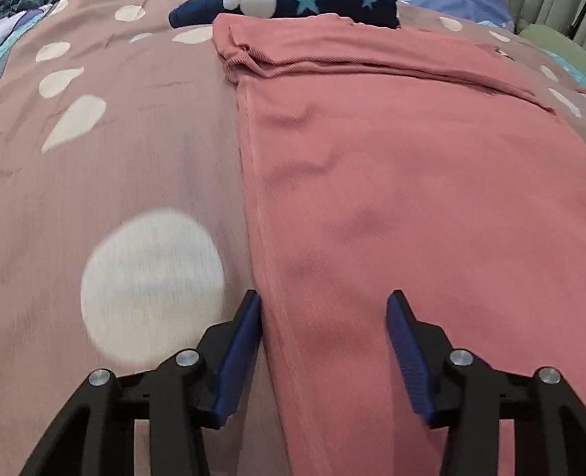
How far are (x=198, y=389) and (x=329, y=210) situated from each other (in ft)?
0.329

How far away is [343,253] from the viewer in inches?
5.24

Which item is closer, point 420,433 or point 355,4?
point 420,433

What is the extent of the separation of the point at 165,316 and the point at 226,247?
1.60 inches

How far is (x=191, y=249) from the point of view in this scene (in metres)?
0.132

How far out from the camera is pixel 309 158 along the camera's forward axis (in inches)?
6.63

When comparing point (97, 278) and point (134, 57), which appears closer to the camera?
point (97, 278)

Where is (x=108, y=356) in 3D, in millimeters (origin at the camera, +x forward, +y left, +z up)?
(101, 74, -47)

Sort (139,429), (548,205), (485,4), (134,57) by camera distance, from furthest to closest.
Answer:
(485,4), (134,57), (548,205), (139,429)

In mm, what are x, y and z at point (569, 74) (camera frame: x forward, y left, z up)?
(610, -904, 539)

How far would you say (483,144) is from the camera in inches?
7.61

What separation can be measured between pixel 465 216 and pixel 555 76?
94.6cm

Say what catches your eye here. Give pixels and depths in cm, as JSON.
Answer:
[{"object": "star-patterned navy cloth", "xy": [319, 0], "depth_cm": 38.7}, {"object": "pink garment", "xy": [405, 174], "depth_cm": 16.6}]

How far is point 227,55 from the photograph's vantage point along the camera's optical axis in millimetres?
234

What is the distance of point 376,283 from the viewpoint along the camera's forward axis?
12.5 cm

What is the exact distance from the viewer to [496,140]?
0.198 meters

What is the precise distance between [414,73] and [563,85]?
0.817 meters

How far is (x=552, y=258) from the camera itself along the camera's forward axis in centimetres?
13.9
